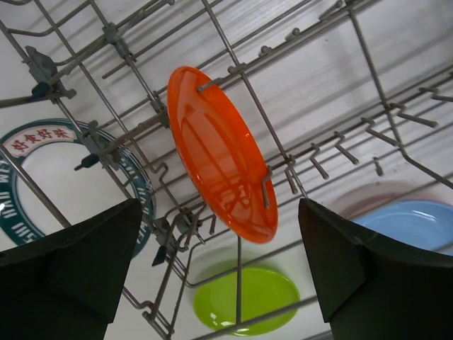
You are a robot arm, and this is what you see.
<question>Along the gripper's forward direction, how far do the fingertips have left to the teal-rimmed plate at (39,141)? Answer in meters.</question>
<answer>0.145 m</answer>
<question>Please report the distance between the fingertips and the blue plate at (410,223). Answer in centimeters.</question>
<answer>30.9 cm</answer>
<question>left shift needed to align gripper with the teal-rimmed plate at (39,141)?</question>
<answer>Yes</answer>
